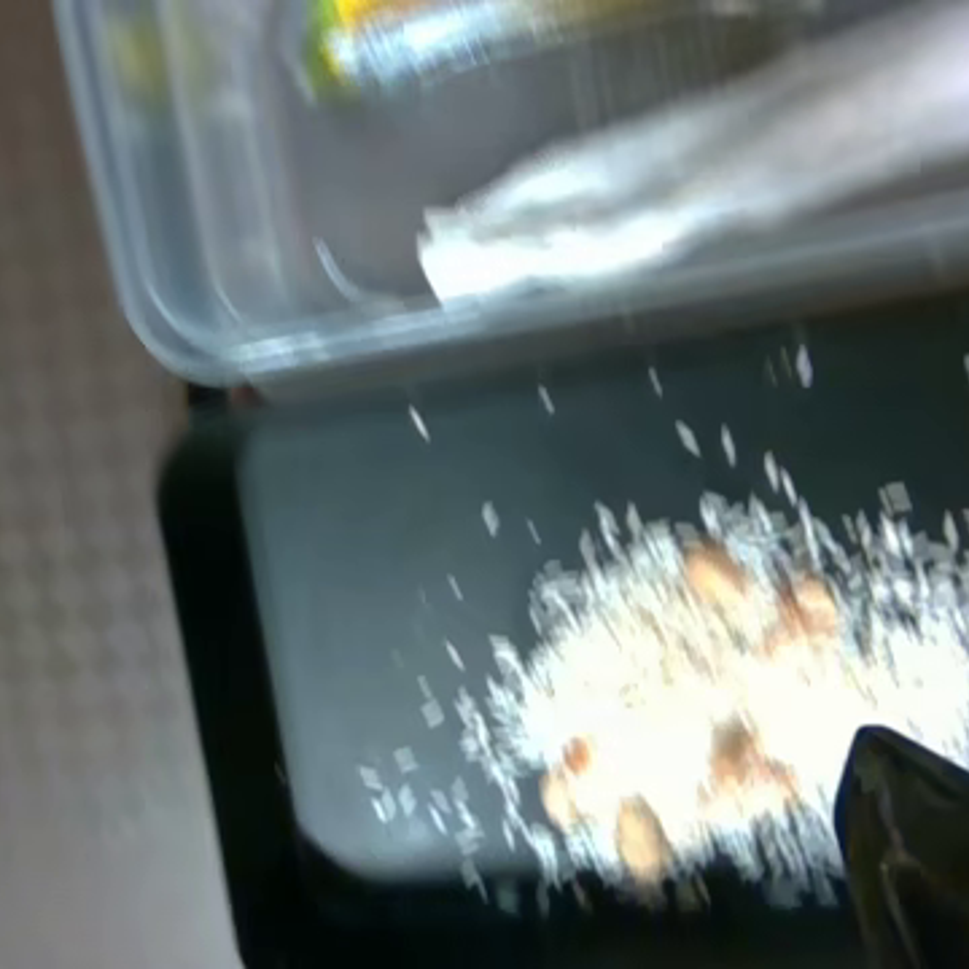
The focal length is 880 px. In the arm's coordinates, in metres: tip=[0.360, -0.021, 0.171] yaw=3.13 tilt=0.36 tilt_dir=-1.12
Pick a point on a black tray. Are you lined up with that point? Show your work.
Black tray: pixel (316, 507)
Spot straight below the gripper: (495, 535)
Gap right in the image ~ -0.058 m
Gap up in the image ~ 0.006 m
Image right, in the arm's axes = (cos(yaw), sin(yaw)) = (cos(3.13), sin(3.13)) = (-1.000, 0.012)
Image up, in the arm's axes = (-sin(yaw), cos(yaw)) = (-0.012, -1.000)
Move = gap right * image right + gap up * image up = -0.058 * (-1.000, 0.012) + 0.006 * (-0.012, -1.000) = (0.058, -0.007) m
Goal = tip + move = (0.360, -0.021) + (0.058, -0.007) = (0.418, -0.028) m
Distance to move = sqrt(0.058**2 + (-0.007)**2) = 0.058 m
Lined up (within 0.02 m)? 0.058 >= 0.02, so no
